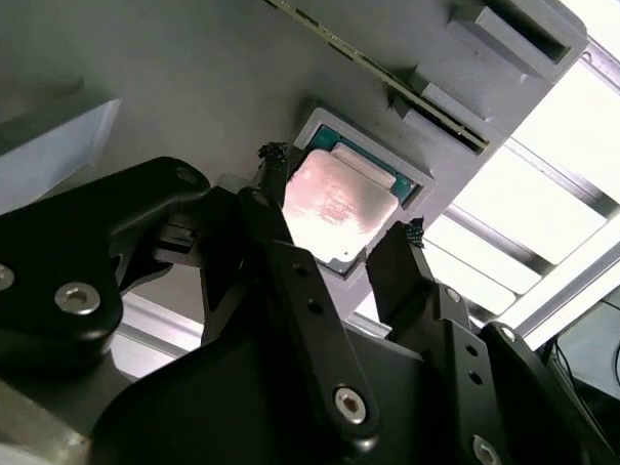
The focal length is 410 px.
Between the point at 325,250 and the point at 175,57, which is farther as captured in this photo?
the point at 325,250

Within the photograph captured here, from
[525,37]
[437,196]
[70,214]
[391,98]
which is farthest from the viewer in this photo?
[437,196]

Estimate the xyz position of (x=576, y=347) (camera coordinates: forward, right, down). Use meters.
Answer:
(1.200, 0.790, 0.342)

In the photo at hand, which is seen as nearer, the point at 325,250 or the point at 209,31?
the point at 209,31

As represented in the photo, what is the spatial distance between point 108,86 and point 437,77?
0.128 metres

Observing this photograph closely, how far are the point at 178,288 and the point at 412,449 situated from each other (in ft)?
0.540

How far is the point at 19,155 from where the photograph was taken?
11.4 cm

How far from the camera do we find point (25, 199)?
129 mm

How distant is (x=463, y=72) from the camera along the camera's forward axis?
15.3cm

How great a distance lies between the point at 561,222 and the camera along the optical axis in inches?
7.62

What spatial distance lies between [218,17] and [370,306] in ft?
0.504

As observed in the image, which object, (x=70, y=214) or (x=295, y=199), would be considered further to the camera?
(x=295, y=199)

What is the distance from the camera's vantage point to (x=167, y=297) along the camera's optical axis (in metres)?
0.212

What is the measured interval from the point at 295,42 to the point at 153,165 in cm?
7.9

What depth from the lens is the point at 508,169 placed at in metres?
0.180

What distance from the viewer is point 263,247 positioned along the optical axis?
0.090 m

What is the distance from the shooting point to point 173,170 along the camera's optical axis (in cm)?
10.5

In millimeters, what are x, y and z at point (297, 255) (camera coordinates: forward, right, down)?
(92, -3, 5)

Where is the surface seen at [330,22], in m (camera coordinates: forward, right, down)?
(0.146, 0.007, -0.076)

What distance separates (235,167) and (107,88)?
58 mm

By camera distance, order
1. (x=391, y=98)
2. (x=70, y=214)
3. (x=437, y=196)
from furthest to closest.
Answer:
1. (x=437, y=196)
2. (x=391, y=98)
3. (x=70, y=214)

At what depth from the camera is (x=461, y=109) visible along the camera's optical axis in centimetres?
13.9

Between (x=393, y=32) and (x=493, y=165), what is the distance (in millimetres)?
74
